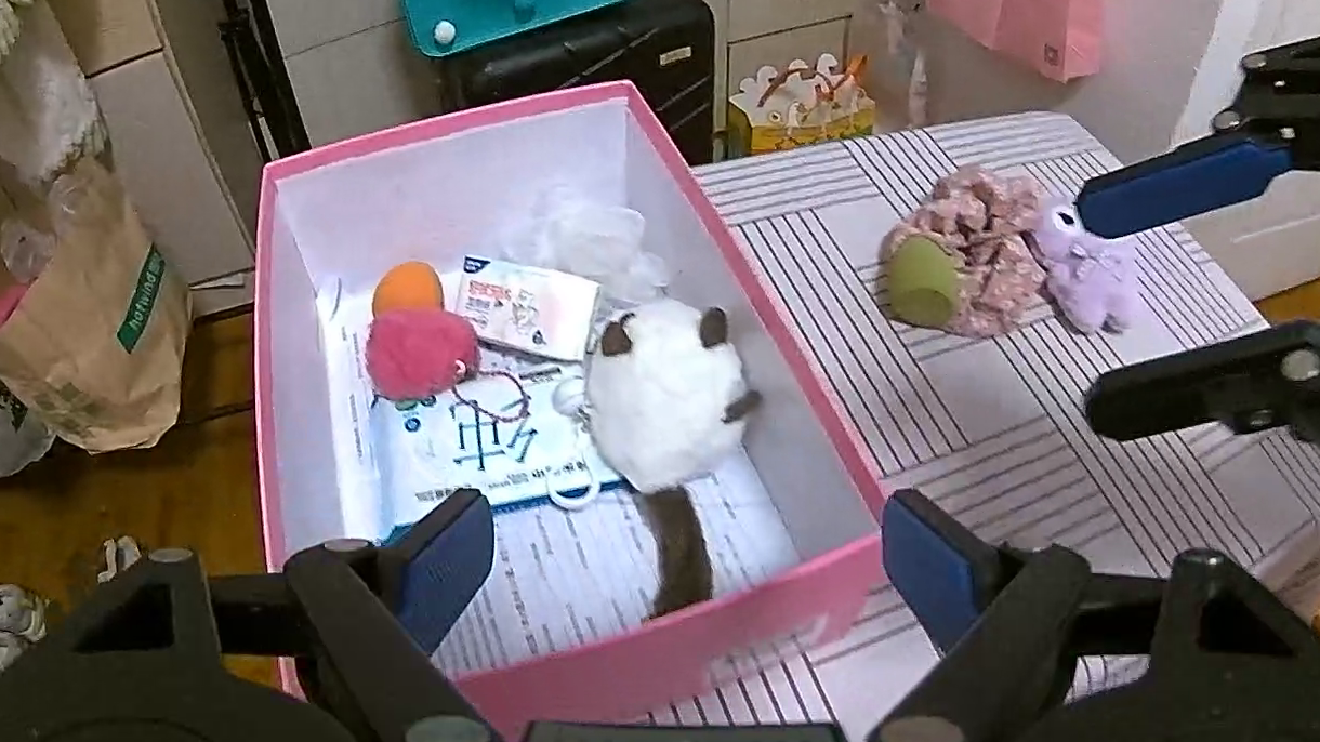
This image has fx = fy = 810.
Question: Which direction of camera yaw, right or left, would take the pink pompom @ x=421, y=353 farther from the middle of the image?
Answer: right

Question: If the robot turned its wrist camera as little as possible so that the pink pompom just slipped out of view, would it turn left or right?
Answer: right

